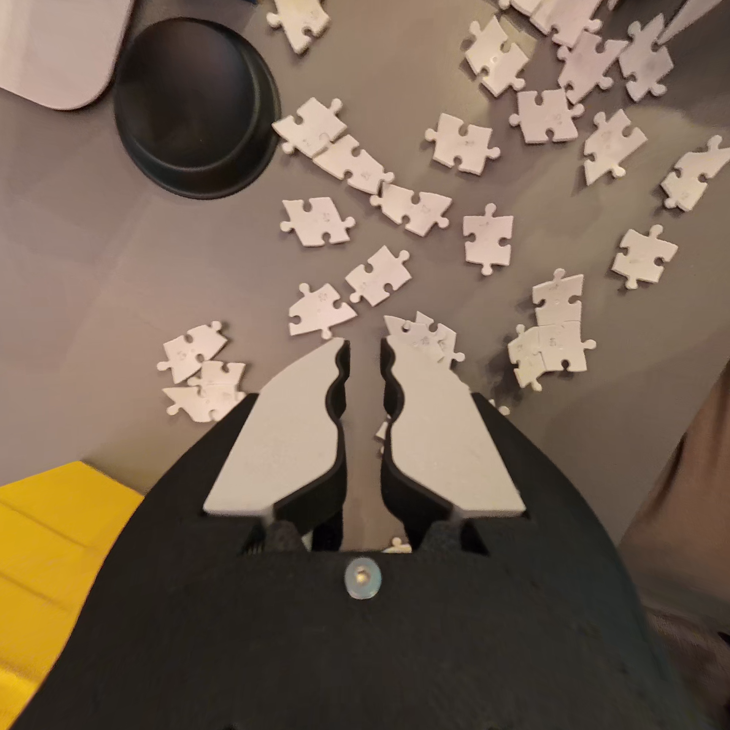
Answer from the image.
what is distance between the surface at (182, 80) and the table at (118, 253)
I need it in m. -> ~0.098 m
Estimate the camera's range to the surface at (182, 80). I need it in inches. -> It's about 6.3 in away.
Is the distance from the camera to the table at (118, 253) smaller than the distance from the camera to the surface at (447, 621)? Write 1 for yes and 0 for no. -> 0
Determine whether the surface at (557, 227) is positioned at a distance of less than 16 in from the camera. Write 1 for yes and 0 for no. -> 1
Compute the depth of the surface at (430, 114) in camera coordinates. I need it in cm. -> The surface at (430, 114) sits about 17.4 cm away.
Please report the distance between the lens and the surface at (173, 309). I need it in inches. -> 7.2 in.
